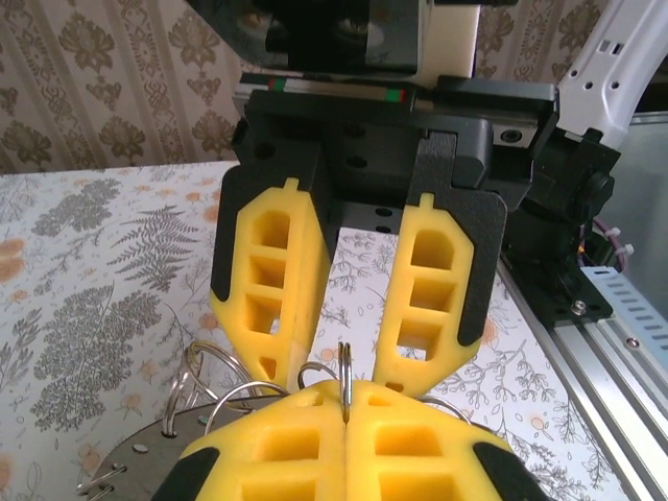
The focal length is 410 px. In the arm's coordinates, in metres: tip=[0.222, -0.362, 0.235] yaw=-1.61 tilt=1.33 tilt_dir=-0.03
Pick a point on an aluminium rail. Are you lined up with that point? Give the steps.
Aluminium rail: at (595, 344)
Going straight down, the gripper lands at: (345, 399)
Gap right in the picture ≈ 0.222 m
Gap up in the picture ≈ 0.177 m
Picture right, in the arm's axes = (cos(yaw), sin(yaw)) = (cos(-1.61), sin(-1.61)) = (-0.039, -0.999)
Picture up, in the arm's axes = (-sin(yaw), cos(yaw)) = (0.999, -0.039)
Move = gap right × picture right + gap up × picture up = 0.222 × (-0.039, -0.999) + 0.177 × (0.999, -0.039) = (0.168, -0.229) m
Goal = tip + move = (0.222, -0.362) + (0.168, -0.229) = (0.390, -0.591) m
Distance to move = √(0.168² + (-0.229)²) = 0.284 m
Lined up (within 0.02 m)? 0.284 ≥ 0.02, so no
